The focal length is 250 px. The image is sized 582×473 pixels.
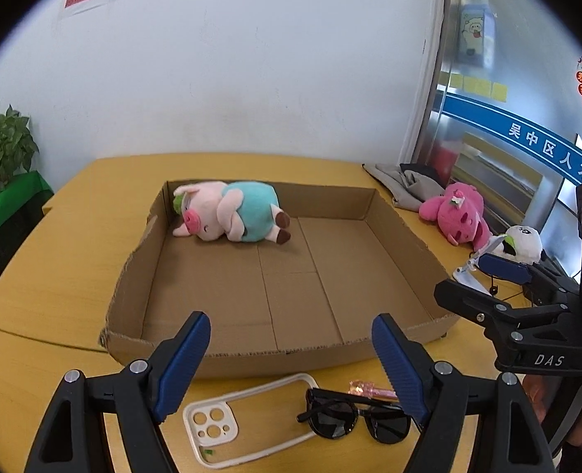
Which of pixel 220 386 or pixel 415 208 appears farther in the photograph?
pixel 415 208

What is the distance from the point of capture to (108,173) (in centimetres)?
63.6

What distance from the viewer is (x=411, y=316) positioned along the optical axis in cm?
34.7

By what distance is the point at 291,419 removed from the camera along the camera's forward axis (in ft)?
0.696

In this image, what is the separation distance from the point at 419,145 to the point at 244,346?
43.30 inches

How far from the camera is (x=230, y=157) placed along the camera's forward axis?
0.836 metres

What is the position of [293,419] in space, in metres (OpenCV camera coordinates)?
(0.002, 0.187, 0.212)

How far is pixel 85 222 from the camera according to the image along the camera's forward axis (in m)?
0.416

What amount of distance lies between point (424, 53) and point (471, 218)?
0.781m

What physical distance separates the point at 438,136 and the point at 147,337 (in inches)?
48.54

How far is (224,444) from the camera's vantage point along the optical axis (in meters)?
0.178

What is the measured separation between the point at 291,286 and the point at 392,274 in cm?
19.0

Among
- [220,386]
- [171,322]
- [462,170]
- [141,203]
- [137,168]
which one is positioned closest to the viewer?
[220,386]

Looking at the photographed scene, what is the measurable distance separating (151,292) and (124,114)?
2.482 ft

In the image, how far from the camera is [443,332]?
0.995 ft

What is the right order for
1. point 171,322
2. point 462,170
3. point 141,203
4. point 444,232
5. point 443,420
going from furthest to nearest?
point 462,170 > point 444,232 > point 141,203 > point 171,322 > point 443,420

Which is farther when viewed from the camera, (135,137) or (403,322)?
(135,137)

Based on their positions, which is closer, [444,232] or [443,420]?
[443,420]

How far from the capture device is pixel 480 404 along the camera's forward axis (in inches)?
1.98

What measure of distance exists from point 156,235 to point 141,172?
0.429 metres

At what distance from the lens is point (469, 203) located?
543 millimetres

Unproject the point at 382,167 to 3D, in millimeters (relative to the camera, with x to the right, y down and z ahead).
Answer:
(346, -263, 904)

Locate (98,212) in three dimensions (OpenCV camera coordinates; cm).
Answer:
(-43.3, -5.8, 45.2)
